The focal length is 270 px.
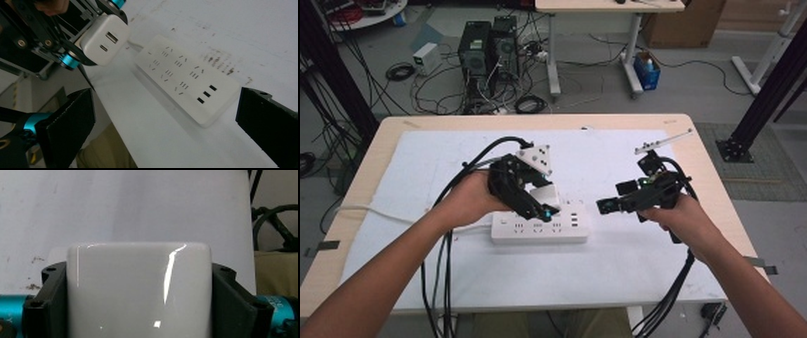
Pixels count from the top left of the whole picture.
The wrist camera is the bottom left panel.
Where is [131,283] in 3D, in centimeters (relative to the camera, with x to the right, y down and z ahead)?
(-0.6, 0.9, 8.5)

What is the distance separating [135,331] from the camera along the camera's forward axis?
0.272ft

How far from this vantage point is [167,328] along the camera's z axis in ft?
0.275

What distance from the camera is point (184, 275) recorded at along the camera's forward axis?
88 millimetres

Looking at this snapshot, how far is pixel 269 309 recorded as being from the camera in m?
0.071

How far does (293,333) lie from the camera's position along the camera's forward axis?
0.235ft

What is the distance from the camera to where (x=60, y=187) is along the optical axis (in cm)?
33.2

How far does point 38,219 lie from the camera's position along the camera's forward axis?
31.1 centimetres

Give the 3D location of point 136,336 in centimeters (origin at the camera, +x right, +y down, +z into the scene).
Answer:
(-0.4, 2.6, 8.3)

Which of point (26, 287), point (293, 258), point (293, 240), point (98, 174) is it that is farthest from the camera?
point (293, 240)

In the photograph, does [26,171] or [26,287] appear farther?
[26,171]

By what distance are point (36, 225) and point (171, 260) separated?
26.4cm

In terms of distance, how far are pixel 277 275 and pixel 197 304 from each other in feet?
1.300

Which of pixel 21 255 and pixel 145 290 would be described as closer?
pixel 145 290

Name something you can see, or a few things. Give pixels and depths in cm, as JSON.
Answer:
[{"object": "white charger", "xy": [139, 321], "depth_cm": 8.3}]

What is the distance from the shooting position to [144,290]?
0.279 ft

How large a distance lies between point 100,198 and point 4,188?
0.409 ft

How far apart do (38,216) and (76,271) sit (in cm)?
25.9
